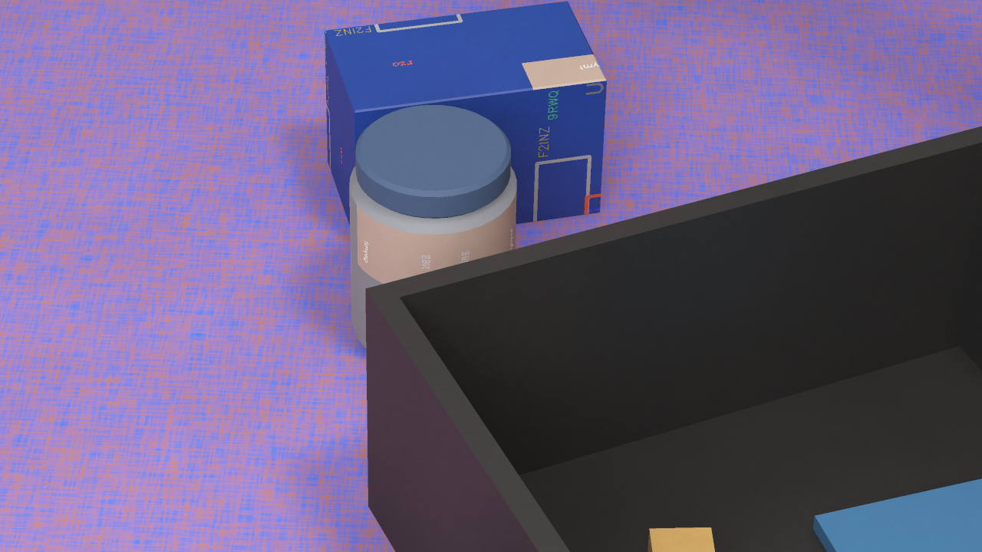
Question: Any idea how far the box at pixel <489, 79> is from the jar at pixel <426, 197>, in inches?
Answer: around 5.0 in

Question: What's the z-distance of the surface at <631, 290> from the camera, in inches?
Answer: around 45.9 in

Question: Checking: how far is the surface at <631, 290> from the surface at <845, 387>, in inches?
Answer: around 5.5 in

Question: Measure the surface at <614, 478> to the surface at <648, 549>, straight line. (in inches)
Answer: around 2.5 in

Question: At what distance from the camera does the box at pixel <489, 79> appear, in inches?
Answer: around 51.4 in

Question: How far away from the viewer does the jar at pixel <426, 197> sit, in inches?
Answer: around 47.1 in

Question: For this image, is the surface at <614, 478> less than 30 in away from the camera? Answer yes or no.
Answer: no

